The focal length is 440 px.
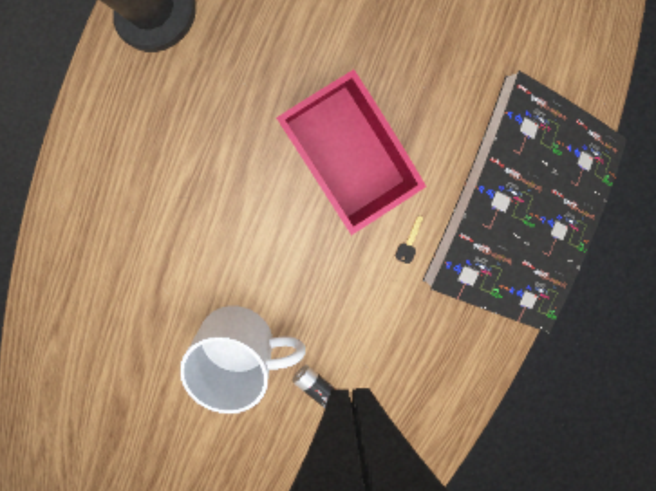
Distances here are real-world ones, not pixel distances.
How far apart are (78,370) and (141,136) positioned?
30.2cm

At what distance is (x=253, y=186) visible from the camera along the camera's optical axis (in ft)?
1.430

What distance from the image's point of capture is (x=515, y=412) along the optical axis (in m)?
1.407

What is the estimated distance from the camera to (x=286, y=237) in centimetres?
44.9

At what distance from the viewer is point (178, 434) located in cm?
49.3

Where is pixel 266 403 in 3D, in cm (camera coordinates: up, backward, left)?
(-18.7, -48.9, 7.0)

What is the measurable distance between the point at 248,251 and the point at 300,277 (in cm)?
6.1

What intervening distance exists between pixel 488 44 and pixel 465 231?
208 mm

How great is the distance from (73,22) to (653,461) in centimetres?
302.4

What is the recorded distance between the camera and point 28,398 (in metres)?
0.475

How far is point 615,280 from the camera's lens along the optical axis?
4.363 feet

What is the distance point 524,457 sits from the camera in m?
1.462

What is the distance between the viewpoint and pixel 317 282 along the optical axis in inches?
18.16

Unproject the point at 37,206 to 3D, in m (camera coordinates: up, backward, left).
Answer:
(0.037, -0.424, 0.335)
